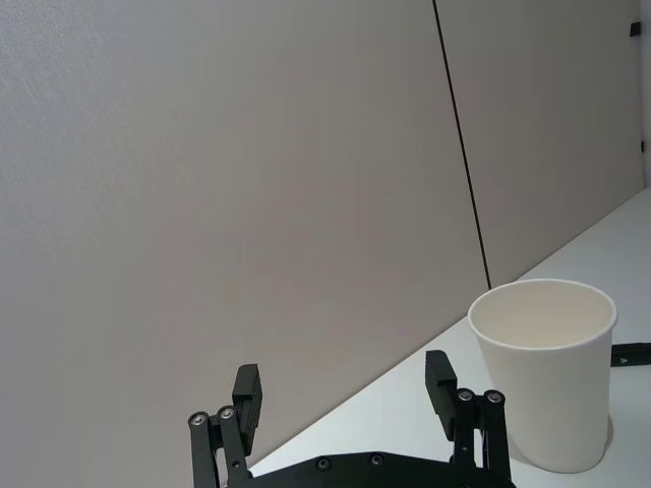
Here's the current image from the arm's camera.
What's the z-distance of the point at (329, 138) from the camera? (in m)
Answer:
About 0.368 meters from the camera.
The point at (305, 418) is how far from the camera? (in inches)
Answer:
14.9 inches or so.
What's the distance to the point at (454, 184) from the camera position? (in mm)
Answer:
The depth is 453 millimeters.
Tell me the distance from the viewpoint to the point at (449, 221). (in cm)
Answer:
Estimated at 45.3 centimeters.
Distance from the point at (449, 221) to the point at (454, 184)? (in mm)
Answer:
About 42 millimeters.
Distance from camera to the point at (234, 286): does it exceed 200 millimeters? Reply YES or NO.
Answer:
YES
